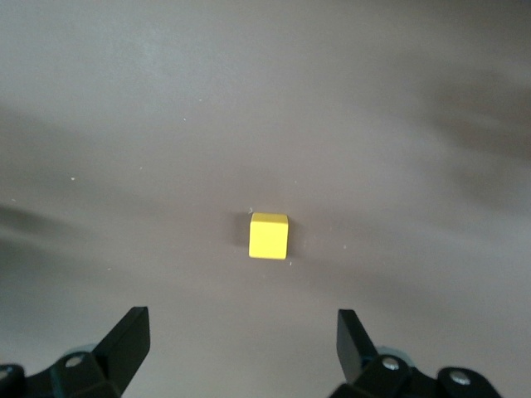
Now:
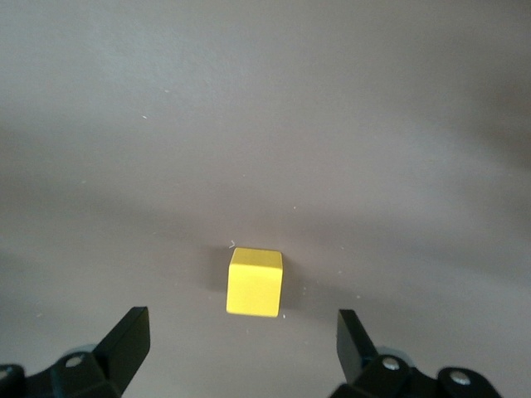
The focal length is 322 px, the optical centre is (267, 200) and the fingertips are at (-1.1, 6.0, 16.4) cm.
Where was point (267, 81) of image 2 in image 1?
[273, 90]
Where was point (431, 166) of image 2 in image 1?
[395, 148]
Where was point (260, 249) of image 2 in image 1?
[272, 213]
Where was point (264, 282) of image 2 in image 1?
[275, 233]
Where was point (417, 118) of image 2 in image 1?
[383, 113]
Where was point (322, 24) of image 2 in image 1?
[311, 47]
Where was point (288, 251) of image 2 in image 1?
[292, 214]
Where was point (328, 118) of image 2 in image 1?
[318, 116]
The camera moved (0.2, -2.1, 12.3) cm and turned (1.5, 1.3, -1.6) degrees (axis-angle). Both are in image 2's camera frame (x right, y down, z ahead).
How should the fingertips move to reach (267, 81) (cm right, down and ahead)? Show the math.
Match in image 1: (273, 90)
Lens distortion: small
Without the rotation = (273, 90) rotated by (-1.5, -1.3, 1.6) degrees = (269, 99)
Disparity in y = 99 - 81 = 18 px
Pixels from centre = 99 - 200 = -101 px
Depth = (focal length · move down - pixels from centre · move ahead) / disparity = (322 · (-2.1) - (-101) · 12.3) / 18 = (-676.2 - (-1242.3)) / 18 = 566.1 / 18 = 31.5 cm
Right of the camera = (x - centre x) · depth / focal length = (267 - 267) · 31.5 / 322 = 0.0 cm
Down from the camera = (y - centre y) · depth / focal length = (81 - 200) · 31.5 / 322 = -11.6 cm
Offset = (right, down, depth) - fingertips = (0.0, -11.6, 31.5) - (-1.1, 6.0, 16.4) = (1.1, -17.6, 15.1) cm
Between the fingers? no
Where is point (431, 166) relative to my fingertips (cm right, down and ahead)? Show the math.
Match in image 1: (395, 148)
Lens distortion: small
Without the rotation = (395, 148) rotated by (-1.5, -1.3, 1.6) degrees = (387, 160)
Disparity in x = 387 - 431 = -44 px
Pixels from centre = 387 - 267 = 120 px
Depth = (focal length · move right - pixels from centre · move ahead) / disparity = (322 · 0.2 - 120 · 12.3) / (-44) = (64.4 - 1476) / (-44) = -1411.6 / (-44) = 32.1 cm
Right of the camera = (x - centre x) · depth / focal length = (431 - 267) · 32.1 / 322 = 16.3 cm
Down from the camera = (y - centre y) · depth / focal length = (166 - 200) · 32.1 / 322 = -3.4 cm
Offset = (right, down, depth) - fingertips = (16.3, -3.4, 32.1) - (-1.1, 6.0, 16.4) = (17.4, -9.4, 15.7) cm
Between the fingers? no
